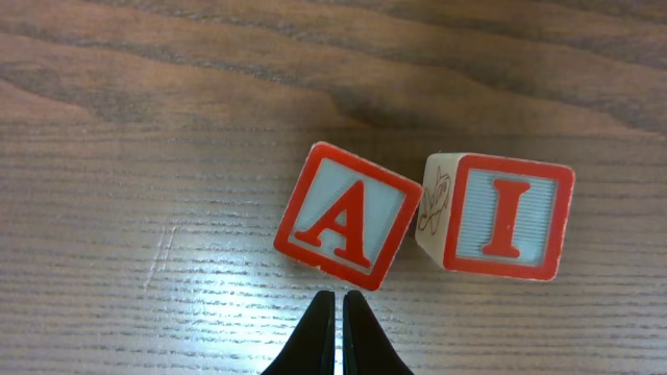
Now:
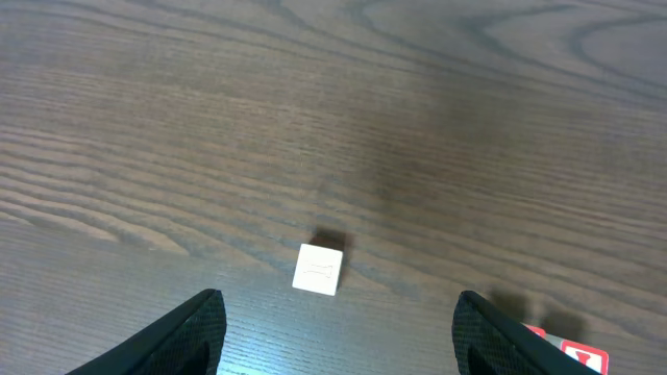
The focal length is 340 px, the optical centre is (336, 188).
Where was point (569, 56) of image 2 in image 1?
out of view
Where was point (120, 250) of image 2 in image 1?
out of view
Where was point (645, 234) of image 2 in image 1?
out of view
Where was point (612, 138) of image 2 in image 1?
out of view
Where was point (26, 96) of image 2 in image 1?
out of view
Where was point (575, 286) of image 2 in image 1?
[518, 42]
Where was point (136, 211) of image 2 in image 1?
out of view
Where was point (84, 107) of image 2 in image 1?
out of view
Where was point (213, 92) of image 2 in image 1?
out of view
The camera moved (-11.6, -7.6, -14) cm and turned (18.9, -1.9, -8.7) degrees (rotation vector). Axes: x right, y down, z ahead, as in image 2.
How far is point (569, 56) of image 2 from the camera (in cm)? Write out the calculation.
In image 1: out of view, so can't triangulate
Depth by eye ≈ 30.3 cm
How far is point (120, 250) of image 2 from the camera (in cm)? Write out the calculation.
In image 1: out of view, so can't triangulate
Depth by eye ≈ 27.0 cm
